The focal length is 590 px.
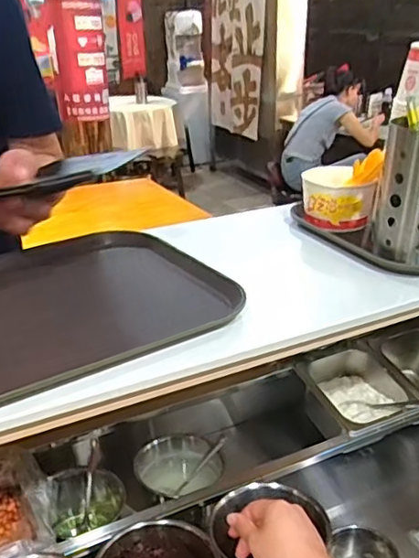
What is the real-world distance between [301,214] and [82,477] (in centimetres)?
52.1

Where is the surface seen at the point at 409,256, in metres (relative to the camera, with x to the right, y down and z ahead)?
(0.264, -0.027, 0.791)

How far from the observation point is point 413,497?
1.138 metres

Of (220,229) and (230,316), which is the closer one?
(230,316)

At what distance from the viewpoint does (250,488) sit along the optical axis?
0.766m

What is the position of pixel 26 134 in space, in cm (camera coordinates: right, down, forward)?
(-28.9, -22.4, 97.2)

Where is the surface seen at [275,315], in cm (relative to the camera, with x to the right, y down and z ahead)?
(9.8, 5.5, 87.4)

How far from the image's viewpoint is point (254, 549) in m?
0.525

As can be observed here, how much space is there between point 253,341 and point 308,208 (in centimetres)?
22.2

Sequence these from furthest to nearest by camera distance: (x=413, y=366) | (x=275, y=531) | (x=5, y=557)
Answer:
(x=413, y=366) → (x=5, y=557) → (x=275, y=531)

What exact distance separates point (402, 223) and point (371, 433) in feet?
1.143

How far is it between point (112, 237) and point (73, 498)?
38.0 cm

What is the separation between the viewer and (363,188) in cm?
86.8

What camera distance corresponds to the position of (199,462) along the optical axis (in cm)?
91.8

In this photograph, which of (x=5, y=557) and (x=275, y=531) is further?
(x=5, y=557)

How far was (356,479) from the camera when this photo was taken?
107.8 cm

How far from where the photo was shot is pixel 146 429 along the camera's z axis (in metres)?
1.165

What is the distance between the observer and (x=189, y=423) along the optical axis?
114.1 centimetres

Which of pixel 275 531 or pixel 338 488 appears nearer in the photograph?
pixel 275 531

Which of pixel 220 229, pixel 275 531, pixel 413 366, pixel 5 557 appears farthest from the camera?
pixel 413 366

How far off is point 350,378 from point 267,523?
23.63 inches

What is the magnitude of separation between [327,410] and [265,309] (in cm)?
22.6

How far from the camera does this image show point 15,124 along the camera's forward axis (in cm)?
95.8
